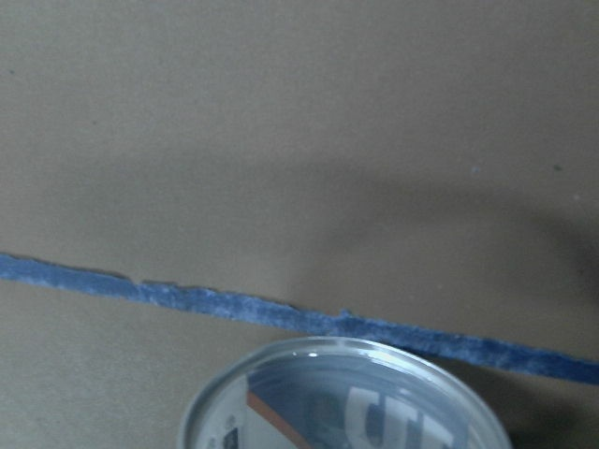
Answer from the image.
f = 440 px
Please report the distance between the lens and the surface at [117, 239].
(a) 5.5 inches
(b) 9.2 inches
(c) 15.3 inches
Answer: a
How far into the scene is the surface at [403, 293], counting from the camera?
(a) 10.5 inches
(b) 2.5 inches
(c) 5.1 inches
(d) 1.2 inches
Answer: c
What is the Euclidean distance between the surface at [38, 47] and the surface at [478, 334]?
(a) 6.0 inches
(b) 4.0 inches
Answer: a
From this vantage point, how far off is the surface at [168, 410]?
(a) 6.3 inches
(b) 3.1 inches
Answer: a
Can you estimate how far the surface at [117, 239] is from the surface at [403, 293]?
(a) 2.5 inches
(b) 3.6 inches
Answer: b
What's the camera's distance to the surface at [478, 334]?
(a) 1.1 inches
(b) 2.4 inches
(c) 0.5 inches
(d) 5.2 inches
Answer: d
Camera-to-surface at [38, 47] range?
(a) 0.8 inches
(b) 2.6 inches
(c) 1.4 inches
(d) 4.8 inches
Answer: d
